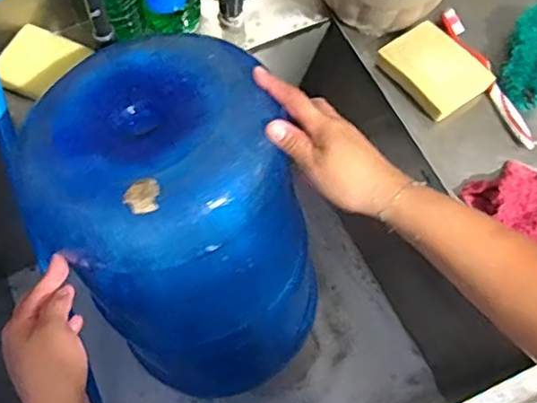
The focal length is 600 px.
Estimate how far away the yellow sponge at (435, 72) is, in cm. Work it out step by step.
Edges: (400, 34), (470, 104)
Real size ≈ 10.8 cm
Size in pixels = √((470 - 400)² + (104 - 34)²) = 99 px
Depth = focal length · real size / size in pixels = 600 · 10.8 / 99 = 65.5 cm
